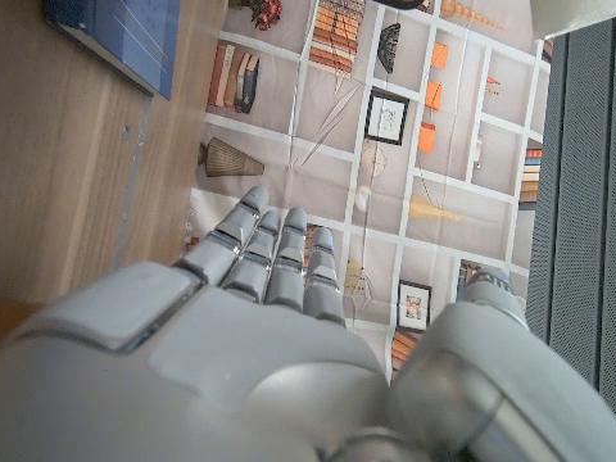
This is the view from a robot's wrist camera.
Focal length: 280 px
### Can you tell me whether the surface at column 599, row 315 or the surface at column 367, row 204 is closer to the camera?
The surface at column 367, row 204, by the look of it.

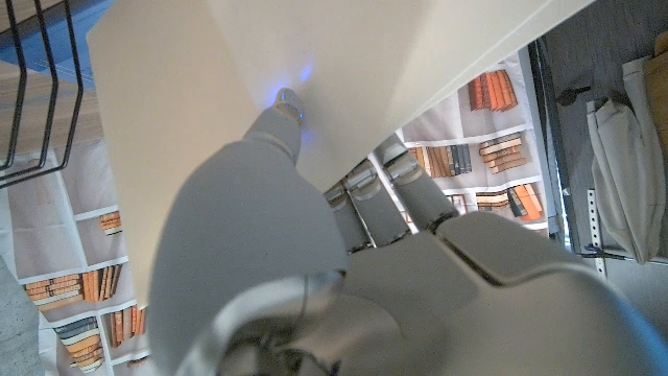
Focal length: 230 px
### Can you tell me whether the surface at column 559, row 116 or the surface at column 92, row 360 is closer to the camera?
The surface at column 92, row 360, by the look of it.

